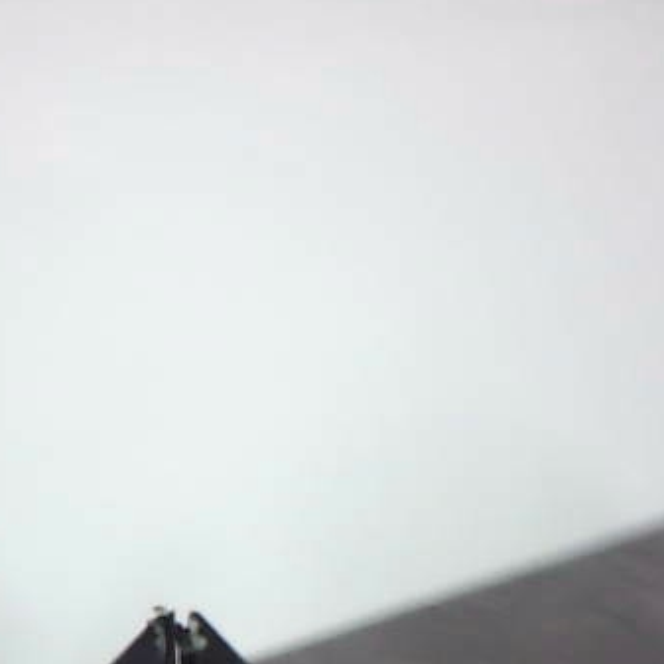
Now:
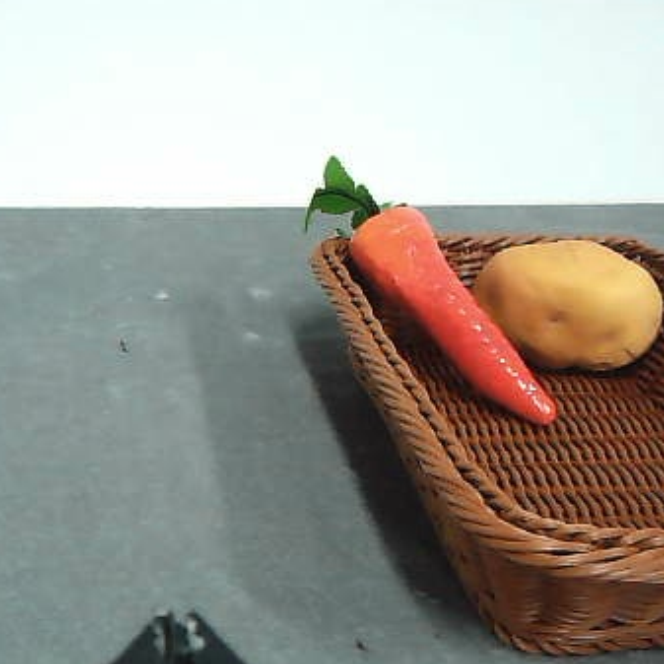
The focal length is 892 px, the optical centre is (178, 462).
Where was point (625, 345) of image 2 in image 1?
out of view
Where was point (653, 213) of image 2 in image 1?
[394, 640]
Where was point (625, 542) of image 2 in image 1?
out of view
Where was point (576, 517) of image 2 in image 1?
out of view
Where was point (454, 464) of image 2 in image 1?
out of view
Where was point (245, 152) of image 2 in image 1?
out of view
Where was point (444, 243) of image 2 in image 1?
out of view
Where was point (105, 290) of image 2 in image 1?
out of view
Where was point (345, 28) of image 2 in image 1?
[106, 580]
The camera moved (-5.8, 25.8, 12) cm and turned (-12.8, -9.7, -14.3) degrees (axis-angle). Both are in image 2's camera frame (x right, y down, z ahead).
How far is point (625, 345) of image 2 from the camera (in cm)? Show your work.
In image 1: out of view, so can't triangulate
Estimated depth ≈ 44.0 cm
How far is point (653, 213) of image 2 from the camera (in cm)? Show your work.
In image 1: (394, 640)
Lens distortion: small
Without the rotation = (394, 640) rotated by (12.8, 9.7, 14.3) degrees = (525, 512)
Parallax in y = 512 - 213 = 299 px
Pixels from centre = 512 - 462 = 50 px
Depth = (focal length × move down - pixels from centre × move ahead) / parallax = (892 × 25.8 - 50 × 12) / 299 = (23013.6 - 600) / 299 = 22413.6 / 299 = 75.0 cm
